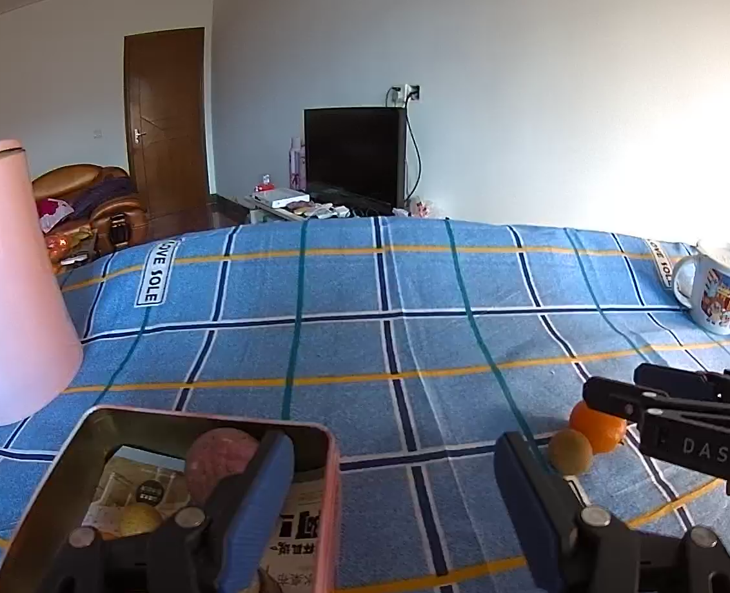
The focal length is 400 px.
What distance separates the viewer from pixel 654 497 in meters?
0.168

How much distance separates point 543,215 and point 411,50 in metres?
0.962

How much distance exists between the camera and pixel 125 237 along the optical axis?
2.655m

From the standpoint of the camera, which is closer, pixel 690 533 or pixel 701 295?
pixel 690 533

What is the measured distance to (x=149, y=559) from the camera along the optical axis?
57mm

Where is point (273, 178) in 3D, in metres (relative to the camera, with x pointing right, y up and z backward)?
(-0.711, 0.922, -2.919)

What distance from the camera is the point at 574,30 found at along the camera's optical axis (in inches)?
37.77

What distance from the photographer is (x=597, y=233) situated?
440 mm

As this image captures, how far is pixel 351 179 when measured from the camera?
1844 mm

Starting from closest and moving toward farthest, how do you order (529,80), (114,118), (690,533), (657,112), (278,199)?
(690,533) < (657,112) < (529,80) < (278,199) < (114,118)

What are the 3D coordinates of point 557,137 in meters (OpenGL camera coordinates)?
(0.647, 0.566, -1.169)

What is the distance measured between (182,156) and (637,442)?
14.850 ft

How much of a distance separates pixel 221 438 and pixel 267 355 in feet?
0.479

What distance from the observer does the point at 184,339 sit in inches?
12.80

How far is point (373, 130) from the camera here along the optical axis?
161.7cm

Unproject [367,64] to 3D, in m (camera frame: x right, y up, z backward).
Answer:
(-0.005, 1.192, -1.777)

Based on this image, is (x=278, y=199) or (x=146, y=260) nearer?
(x=146, y=260)

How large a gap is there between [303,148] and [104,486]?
7.616ft

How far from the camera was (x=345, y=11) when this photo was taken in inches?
69.78

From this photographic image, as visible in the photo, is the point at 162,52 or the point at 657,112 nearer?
the point at 657,112

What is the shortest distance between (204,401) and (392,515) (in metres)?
0.154

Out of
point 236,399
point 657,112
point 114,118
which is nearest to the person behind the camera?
point 236,399

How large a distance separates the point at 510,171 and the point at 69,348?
4.742 feet
